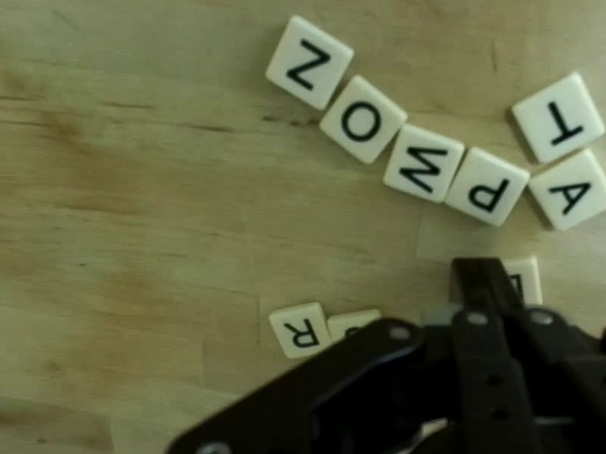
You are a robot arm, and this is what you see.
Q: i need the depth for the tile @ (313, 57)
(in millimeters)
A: 149 mm
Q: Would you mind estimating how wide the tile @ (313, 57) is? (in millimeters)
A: 19 mm
